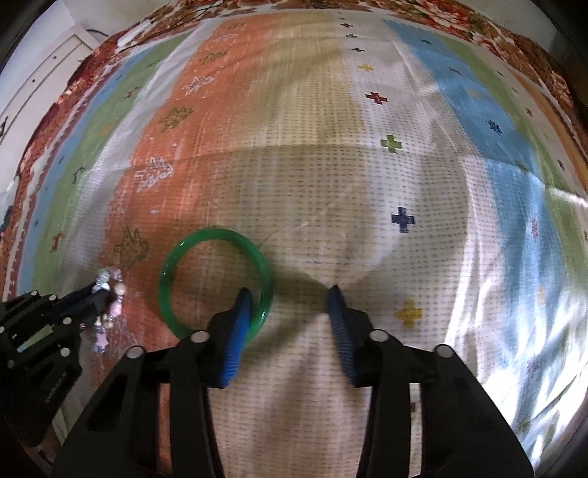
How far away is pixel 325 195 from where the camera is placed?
0.435 feet

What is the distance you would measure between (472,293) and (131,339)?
0.23 m

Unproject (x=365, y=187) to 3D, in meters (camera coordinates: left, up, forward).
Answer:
(-0.044, 0.033, 0.132)

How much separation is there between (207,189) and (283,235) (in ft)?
0.21

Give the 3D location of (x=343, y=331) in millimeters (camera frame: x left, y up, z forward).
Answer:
(-19, -35, 82)

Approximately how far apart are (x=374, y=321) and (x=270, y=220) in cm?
8.2

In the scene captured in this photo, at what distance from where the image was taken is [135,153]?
171 mm

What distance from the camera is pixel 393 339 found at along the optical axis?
0.07 m

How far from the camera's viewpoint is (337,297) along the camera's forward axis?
3.92 inches

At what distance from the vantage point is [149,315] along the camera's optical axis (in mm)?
121

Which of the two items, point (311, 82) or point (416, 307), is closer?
point (416, 307)

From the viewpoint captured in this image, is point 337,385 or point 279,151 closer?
point 337,385

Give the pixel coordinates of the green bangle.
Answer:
[172, 265]

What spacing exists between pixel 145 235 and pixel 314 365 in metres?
0.14

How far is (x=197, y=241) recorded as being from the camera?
13.3 centimetres

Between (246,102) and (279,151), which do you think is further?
(246,102)

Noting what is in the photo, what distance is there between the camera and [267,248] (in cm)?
12.7

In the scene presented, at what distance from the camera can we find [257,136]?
155 mm
